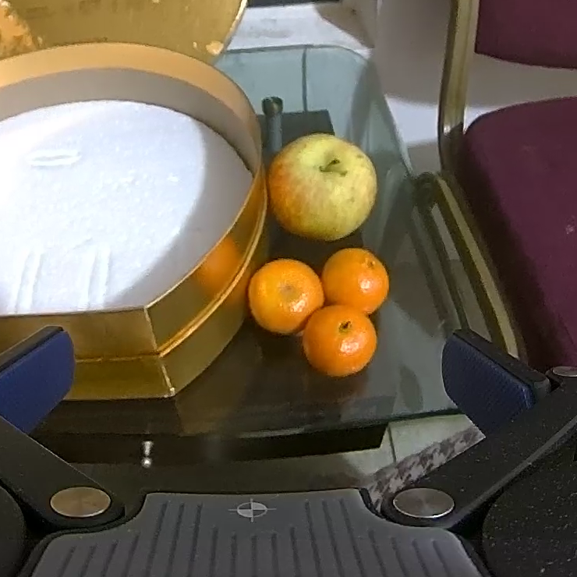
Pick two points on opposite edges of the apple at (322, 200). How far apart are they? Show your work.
Actual span ~ 7.8 cm
Edges: (322, 133), (322, 240)
Span in pixels = 240 - 133 = 107 px
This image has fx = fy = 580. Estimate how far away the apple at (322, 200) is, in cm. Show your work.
Depth = focal length * actual span / span in pixels = 580 * 7.8 / 107 = 42.3 cm
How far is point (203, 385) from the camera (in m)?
0.359
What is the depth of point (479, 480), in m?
0.060
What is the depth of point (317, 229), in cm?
40.0
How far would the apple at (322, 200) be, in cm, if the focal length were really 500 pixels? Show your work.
Depth = focal length * actual span / span in pixels = 500 * 7.8 / 107 = 36.4 cm
